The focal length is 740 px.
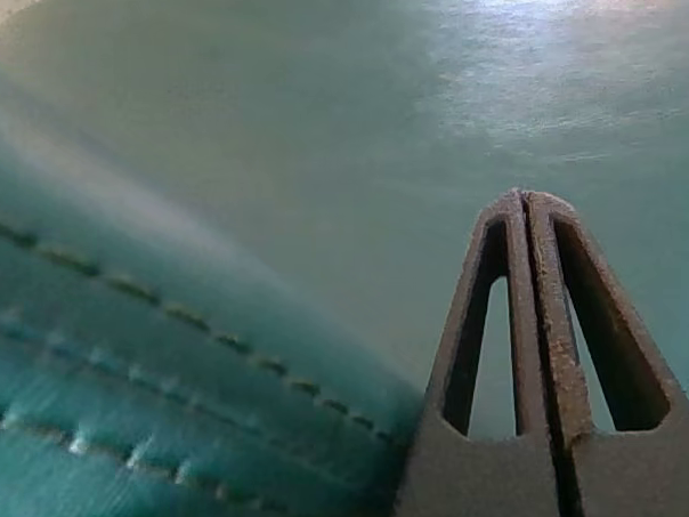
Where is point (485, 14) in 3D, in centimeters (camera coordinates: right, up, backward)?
(5.7, 9.9, -29.1)

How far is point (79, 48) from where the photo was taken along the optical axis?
34.7cm

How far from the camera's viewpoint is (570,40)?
26.1 cm

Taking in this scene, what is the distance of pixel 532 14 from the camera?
28.2cm

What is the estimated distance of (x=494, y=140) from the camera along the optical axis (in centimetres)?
22.7

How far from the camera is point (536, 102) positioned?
0.24 meters

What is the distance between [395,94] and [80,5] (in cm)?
20.6

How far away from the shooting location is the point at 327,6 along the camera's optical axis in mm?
326

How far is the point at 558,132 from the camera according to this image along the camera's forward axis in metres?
0.22

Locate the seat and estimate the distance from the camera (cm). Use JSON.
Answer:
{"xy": [532, 79], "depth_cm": 24.7}

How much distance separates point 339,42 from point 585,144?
122 millimetres

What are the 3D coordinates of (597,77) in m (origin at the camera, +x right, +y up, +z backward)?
(0.087, 0.062, -0.240)

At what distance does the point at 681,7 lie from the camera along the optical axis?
10.36 inches
